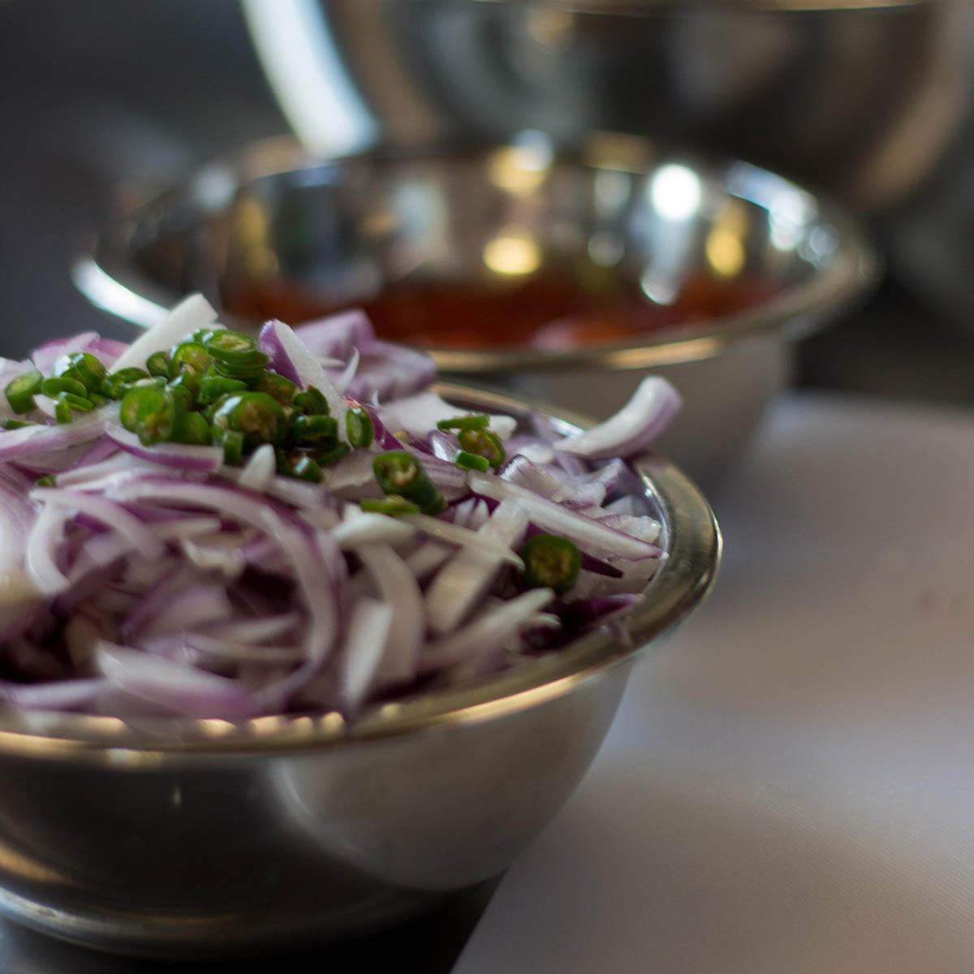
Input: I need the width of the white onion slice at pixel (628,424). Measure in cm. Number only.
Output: 0.8
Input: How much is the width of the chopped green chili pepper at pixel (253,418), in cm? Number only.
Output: 1.1
